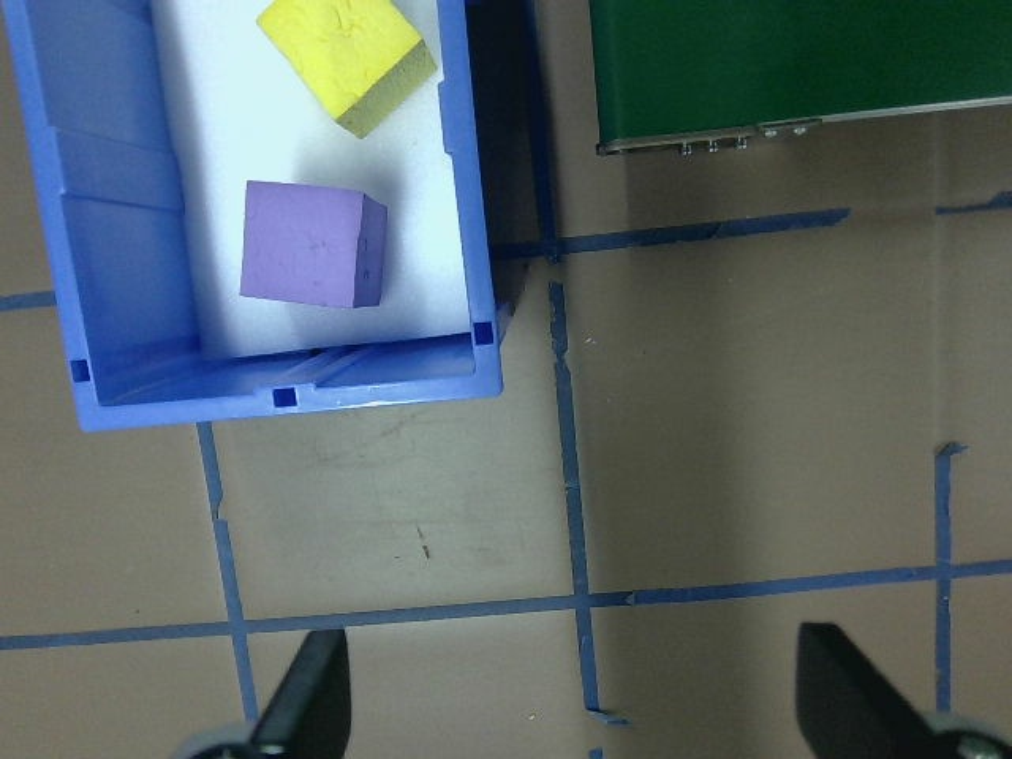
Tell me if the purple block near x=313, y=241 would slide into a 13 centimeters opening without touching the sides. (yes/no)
Yes
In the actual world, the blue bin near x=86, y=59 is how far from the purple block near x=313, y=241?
13.9 centimeters
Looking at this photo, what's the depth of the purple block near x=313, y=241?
37.4 centimeters
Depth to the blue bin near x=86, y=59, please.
35.7 centimeters
